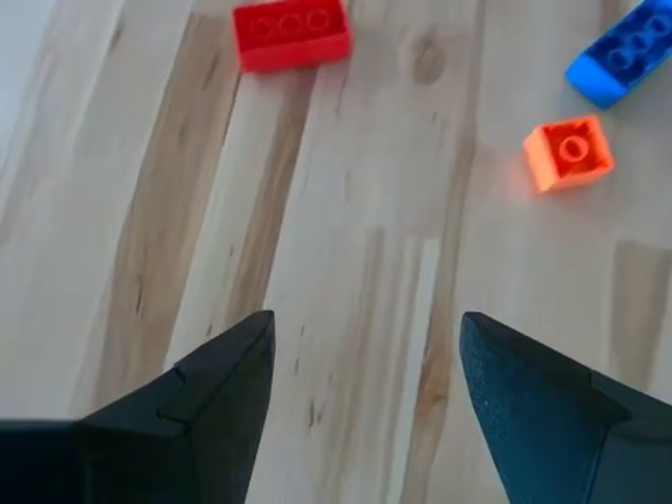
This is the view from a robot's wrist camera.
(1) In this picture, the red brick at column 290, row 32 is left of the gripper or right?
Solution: left
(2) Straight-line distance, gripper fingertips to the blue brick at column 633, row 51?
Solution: ~247 mm
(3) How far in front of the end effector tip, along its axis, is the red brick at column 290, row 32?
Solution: ~187 mm
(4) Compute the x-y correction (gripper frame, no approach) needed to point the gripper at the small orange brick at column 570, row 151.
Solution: 116 mm right, 26 mm up
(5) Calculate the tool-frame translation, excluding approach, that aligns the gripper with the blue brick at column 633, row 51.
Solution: 155 mm right, 77 mm up
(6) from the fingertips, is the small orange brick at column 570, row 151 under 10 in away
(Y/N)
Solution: Y
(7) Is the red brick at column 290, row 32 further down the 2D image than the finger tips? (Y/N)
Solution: N
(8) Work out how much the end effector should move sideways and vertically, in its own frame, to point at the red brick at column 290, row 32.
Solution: 35 mm left, 87 mm up
